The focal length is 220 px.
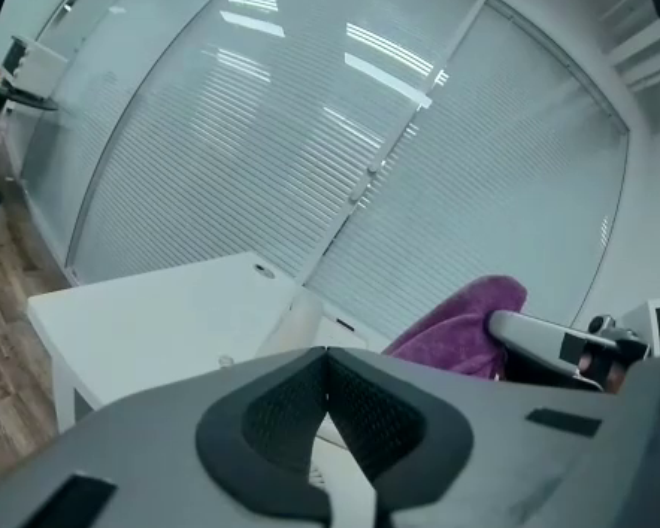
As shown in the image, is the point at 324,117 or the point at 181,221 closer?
the point at 324,117

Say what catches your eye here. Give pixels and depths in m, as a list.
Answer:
- cloth [460, 325]: 0.164 m

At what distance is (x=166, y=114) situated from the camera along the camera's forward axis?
2.201 ft

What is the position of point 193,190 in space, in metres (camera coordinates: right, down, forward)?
(-0.498, -0.259, 0.715)

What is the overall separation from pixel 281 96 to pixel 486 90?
2.560 feet

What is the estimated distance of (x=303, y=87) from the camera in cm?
64.1

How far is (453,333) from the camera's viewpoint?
0.538ft

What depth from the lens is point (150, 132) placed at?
68.5 centimetres

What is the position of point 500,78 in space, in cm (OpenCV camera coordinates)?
(70.0, -72.4, 59.7)

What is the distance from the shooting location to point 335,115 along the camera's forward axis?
25.69 inches

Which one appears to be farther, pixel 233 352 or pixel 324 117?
pixel 324 117

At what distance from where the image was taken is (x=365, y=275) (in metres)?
0.735

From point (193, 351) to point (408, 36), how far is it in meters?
1.132

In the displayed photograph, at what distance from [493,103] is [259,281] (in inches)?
40.47

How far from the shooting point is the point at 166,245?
2.468 feet

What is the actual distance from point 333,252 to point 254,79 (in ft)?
2.301

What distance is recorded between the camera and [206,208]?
722 millimetres
